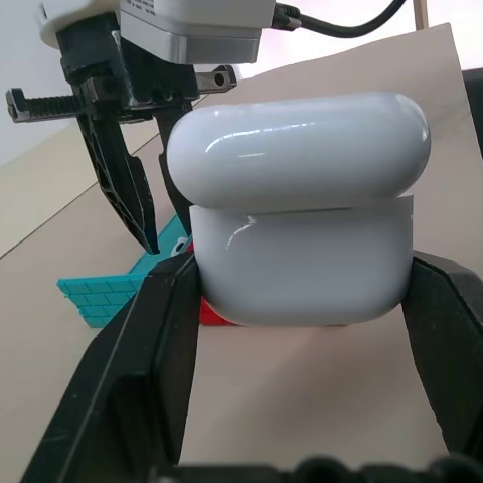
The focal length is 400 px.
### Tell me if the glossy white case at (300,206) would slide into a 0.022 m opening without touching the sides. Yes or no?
No

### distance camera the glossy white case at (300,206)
0.077 m

